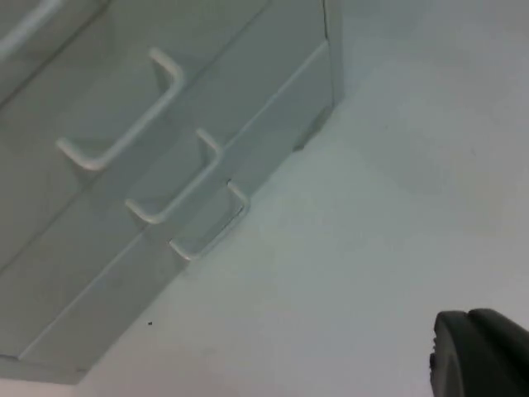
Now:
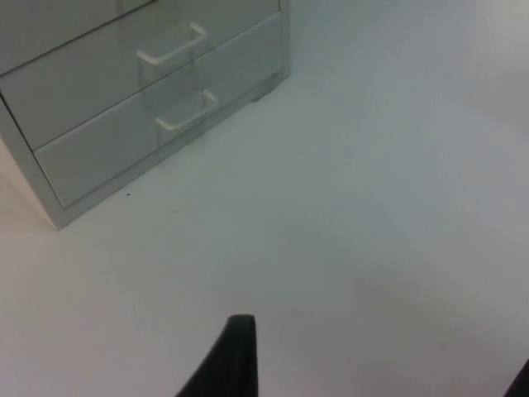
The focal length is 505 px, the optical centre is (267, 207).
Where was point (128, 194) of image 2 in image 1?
[150, 324]
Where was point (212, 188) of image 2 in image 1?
[253, 313]
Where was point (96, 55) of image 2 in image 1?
[65, 241]
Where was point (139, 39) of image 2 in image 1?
[124, 190]
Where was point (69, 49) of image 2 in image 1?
[23, 260]
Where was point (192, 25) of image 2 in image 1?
[199, 132]
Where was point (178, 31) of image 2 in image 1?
[180, 149]
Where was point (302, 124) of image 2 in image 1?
[366, 193]
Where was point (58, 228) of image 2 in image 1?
[74, 384]
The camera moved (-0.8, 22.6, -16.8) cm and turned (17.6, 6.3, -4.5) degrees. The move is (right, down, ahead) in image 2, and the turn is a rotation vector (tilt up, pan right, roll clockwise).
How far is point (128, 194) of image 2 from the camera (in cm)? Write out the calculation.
Same point in image 1: (150, 324)
Lens distortion: small
Without the rotation = (150, 324) rotated by (-17.6, -6.3, 4.5) degrees = (52, 500)
Parallax in y = 500 - 194 = 306 px
Pixels from centre = 500 - 207 = 293 px
Depth = (focal length * move down - pixels from centre * move ahead) / parallax = (505 * 22.6 - 293 * (-16.8)) / 306 = (11413 - (-4922.4)) / 306 = 16335.4 / 306 = 53.4 cm
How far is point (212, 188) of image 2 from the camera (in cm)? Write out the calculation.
Same point in image 1: (253, 313)
Lens distortion: small
Without the rotation = (253, 313) rotated by (-17.6, -6.3, 4.5) degrees = (175, 490)
Parallax in y = 490 - 188 = 302 px
Pixels from centre = 490 - 207 = 283 px
Depth = (focal length * move down - pixels from centre * move ahead) / parallax = (505 * 22.6 - 283 * (-16.8)) / 302 = (11413 - (-4754.4)) / 302 = 16167.4 / 302 = 53.5 cm
